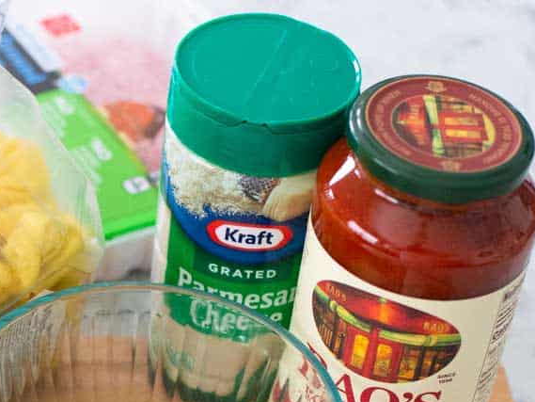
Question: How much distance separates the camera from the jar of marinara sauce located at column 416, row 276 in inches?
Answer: 29.1 inches.

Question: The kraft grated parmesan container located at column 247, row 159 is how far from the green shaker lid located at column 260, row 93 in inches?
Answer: 1.0 inches.

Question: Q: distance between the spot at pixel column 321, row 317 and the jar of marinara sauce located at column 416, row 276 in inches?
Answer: 1.9 inches.

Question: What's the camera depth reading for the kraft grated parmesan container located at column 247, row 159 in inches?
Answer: 30.6 inches.

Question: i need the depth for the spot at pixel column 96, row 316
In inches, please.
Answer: 32.9 inches.

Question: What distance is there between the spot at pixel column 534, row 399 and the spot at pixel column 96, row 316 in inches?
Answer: 9.6 inches.

